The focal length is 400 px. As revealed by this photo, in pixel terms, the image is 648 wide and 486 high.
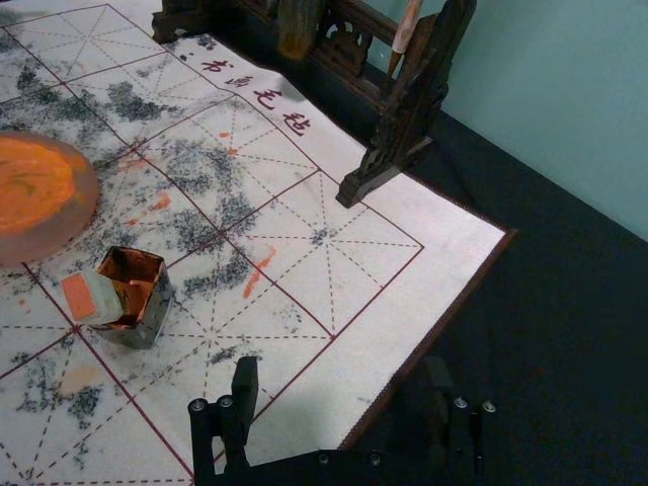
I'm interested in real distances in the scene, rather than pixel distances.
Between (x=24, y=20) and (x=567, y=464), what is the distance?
53.4 cm

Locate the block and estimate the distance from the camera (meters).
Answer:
(94,296), 0.143 meters

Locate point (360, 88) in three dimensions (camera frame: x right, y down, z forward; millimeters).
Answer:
(29, -113, 290)

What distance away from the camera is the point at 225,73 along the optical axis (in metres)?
0.365

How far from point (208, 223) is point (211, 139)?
3.04 inches

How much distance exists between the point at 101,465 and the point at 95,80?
0.294 meters

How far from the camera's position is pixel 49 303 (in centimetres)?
21.5

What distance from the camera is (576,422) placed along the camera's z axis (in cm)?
22.4

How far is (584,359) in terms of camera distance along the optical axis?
0.813ft

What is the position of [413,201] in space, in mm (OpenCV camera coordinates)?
(71, -32, 308)

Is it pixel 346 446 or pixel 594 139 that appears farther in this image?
pixel 594 139

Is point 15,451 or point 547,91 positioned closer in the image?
point 15,451

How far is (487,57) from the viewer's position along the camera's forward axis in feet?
1.112

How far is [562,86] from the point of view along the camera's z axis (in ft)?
1.026

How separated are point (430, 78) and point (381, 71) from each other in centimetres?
17.8

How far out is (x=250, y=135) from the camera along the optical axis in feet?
1.029

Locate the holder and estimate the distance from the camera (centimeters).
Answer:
[153, 322], 20.2 centimeters

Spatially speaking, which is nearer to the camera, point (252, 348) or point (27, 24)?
point (252, 348)

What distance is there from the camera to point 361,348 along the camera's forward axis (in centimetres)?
23.1
